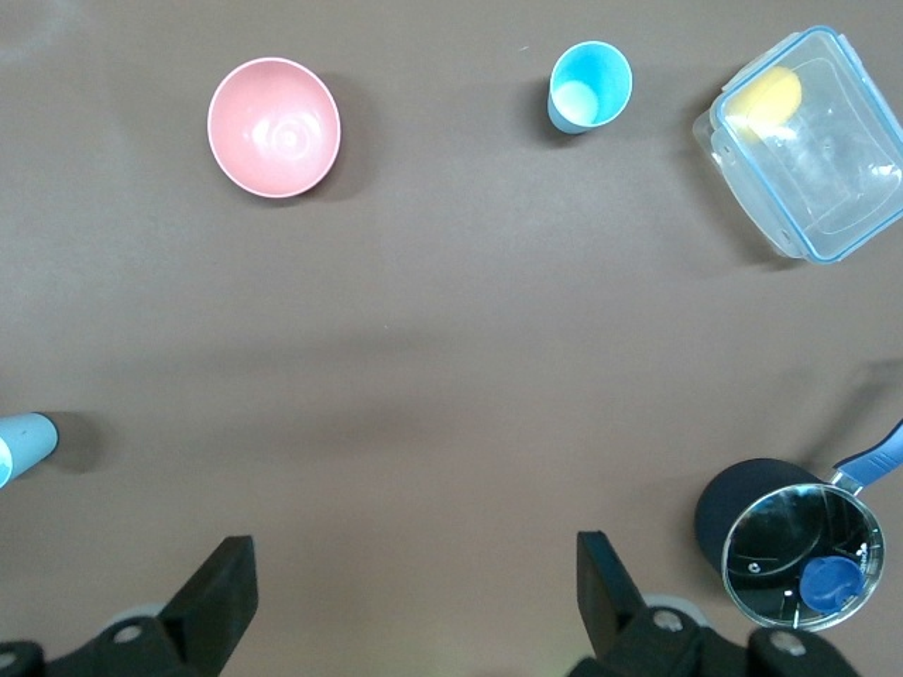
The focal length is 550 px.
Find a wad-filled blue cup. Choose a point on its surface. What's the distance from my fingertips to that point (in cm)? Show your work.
Where the fingertips would meet: pixel (419, 539), depth ≈ 16.4 cm
Wad-filled blue cup: pixel (590, 85), depth ≈ 57.1 cm
Forward = object depth - fingertip depth = 57.1 - 16.4 = 40.7 cm
Right of the fingertips ≈ 15.3 cm
Down from the fingertips ≈ -32.8 cm
Total distance = sqrt(forward^2 + right^2 + down^2) = sqrt(40.7^2 + 15.3^2 + (-32.8)^2) = 54.5 cm
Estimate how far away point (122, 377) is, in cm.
64.1
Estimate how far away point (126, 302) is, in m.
0.626
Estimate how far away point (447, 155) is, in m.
0.595
